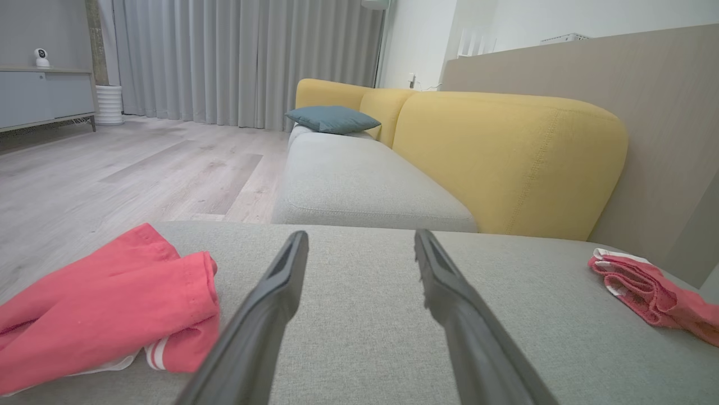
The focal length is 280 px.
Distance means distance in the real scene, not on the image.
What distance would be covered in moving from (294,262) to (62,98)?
9.687 feet

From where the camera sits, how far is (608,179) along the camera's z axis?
2.278 feet

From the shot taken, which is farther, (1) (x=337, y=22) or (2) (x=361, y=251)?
(1) (x=337, y=22)

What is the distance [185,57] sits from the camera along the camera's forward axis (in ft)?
10.041

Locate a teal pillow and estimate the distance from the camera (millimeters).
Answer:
(331, 119), 1667 millimeters

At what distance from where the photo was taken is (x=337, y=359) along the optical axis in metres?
0.248

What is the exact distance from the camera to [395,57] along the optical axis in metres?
2.760

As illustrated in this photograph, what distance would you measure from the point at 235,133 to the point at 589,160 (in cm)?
316.9

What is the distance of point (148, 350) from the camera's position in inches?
8.21

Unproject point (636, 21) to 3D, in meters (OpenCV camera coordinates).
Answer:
(0.999, -0.700, 0.916)

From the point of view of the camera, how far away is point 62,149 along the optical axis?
173.9cm

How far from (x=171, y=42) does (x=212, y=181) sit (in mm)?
2546

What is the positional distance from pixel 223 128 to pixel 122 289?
3443 millimetres

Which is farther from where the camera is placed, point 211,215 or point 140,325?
point 211,215

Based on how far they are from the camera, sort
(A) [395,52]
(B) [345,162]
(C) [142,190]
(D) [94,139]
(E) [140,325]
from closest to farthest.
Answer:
(E) [140,325]
(B) [345,162]
(C) [142,190]
(D) [94,139]
(A) [395,52]

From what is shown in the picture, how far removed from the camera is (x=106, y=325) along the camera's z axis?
0.190 metres

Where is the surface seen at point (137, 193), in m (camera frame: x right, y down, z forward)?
(-1.093, -0.104, 1.317)

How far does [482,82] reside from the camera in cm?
138.3
